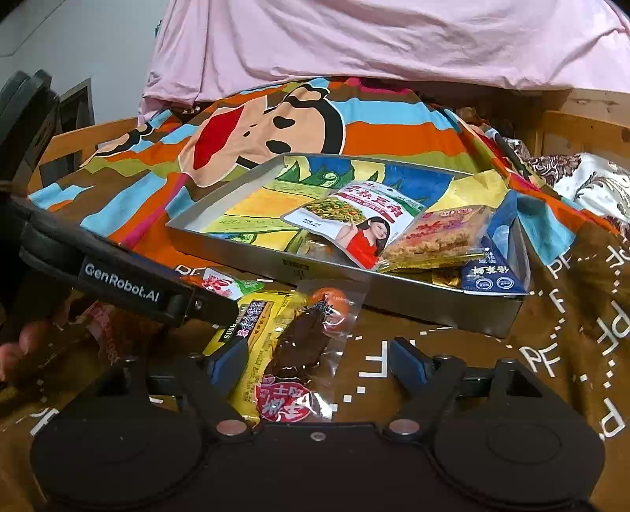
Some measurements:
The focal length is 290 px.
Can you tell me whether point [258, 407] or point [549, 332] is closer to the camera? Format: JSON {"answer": "point [258, 407]"}
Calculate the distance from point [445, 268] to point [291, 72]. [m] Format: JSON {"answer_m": 0.631}
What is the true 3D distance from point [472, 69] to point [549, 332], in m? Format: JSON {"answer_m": 0.593}
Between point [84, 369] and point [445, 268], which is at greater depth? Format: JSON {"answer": "point [445, 268]"}
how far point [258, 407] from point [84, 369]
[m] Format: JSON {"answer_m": 0.116}
